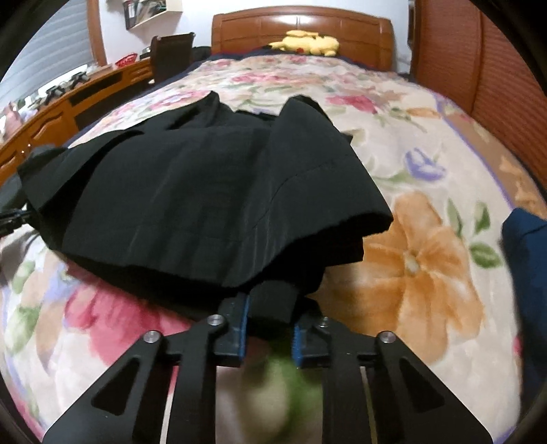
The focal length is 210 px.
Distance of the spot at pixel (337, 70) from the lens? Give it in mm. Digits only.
856
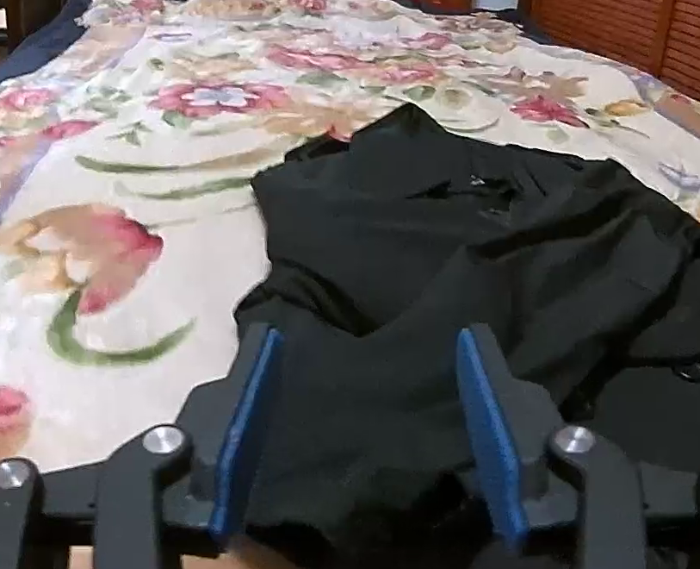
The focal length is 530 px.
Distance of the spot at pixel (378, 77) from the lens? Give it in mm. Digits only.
914
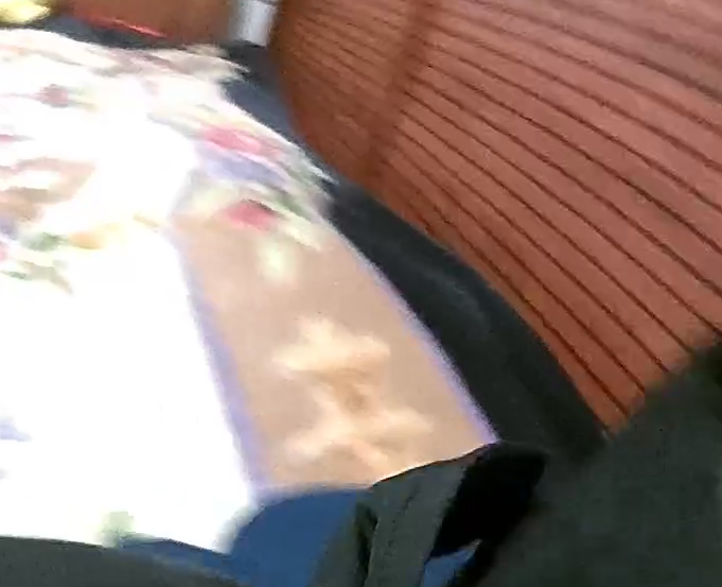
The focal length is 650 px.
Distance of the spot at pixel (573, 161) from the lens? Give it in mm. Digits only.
564
